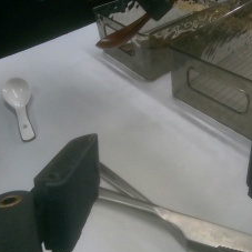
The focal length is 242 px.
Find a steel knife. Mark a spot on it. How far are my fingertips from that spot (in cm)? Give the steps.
Where the fingertips would meet: pixel (170, 152), depth ~ 11.2 cm
Steel knife: pixel (215, 233), depth ~ 19.5 cm
Forward = object depth - fingertip depth = 19.5 - 11.2 = 8.3 cm
Right of the fingertips ~ 4.3 cm
Down from the fingertips ~ 7.2 cm
Straight-line distance = sqrt(forward**2 + right**2 + down**2) = sqrt(8.3**2 + 4.3**2 + 7.2**2) = 11.8 cm
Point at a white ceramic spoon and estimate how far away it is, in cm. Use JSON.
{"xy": [18, 102], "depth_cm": 36.6}
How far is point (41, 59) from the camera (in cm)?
45.8
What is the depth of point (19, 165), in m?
0.286
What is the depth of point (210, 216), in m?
0.223
